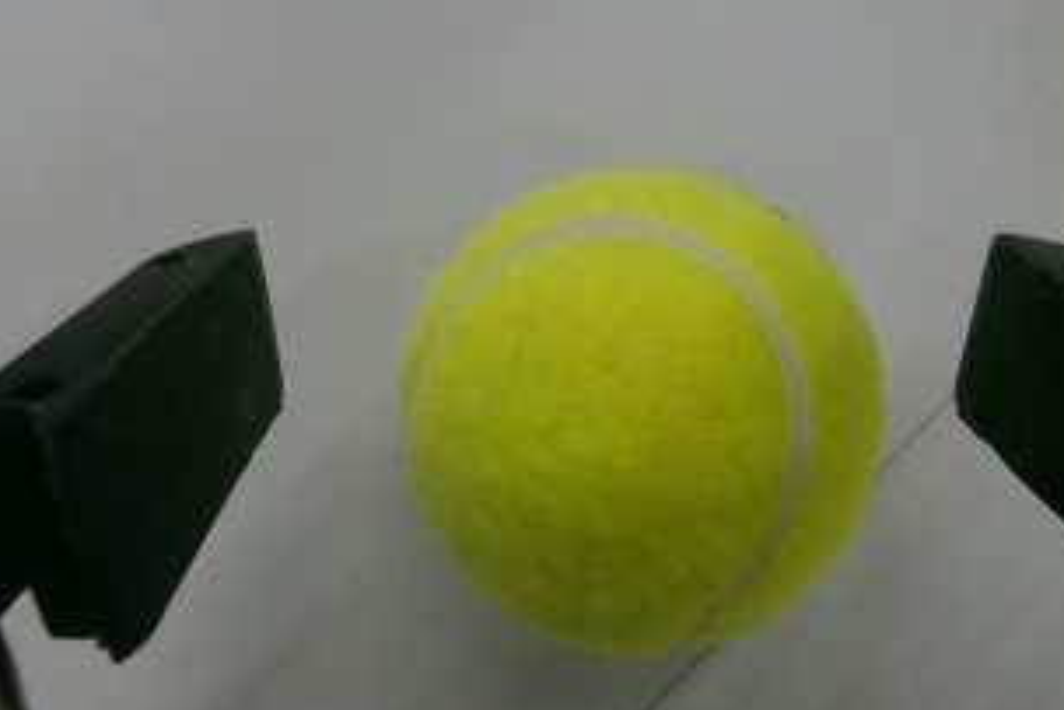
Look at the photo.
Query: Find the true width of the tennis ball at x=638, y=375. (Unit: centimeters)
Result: about 5.8 cm
